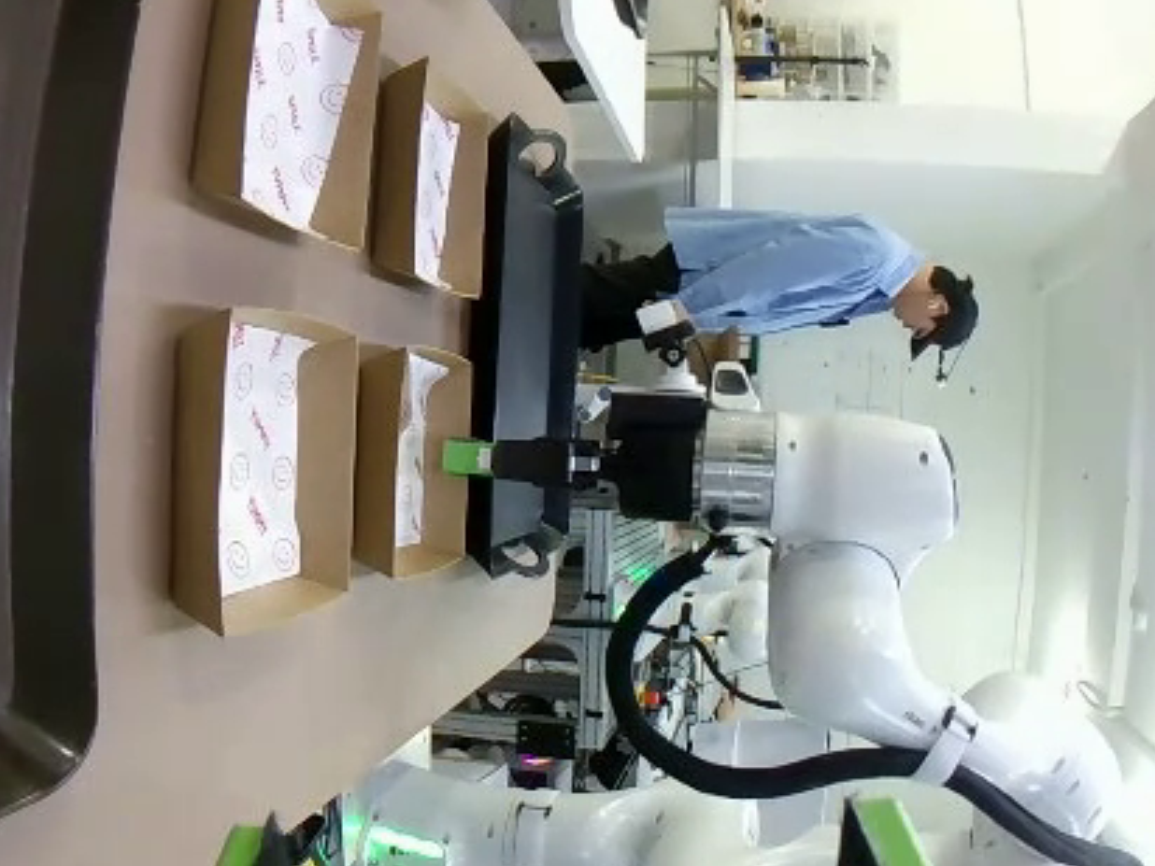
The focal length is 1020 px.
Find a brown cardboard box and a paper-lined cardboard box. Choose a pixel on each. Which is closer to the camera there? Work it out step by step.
Brown cardboard box: pixel (326, 365), depth: about 53.5 cm
Paper-lined cardboard box: pixel (214, 575), depth: about 42.3 cm
Comparison: 42.3 < 53.5
Answer: paper-lined cardboard box
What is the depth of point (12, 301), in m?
0.312
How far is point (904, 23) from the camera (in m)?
4.336
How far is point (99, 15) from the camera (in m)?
0.314
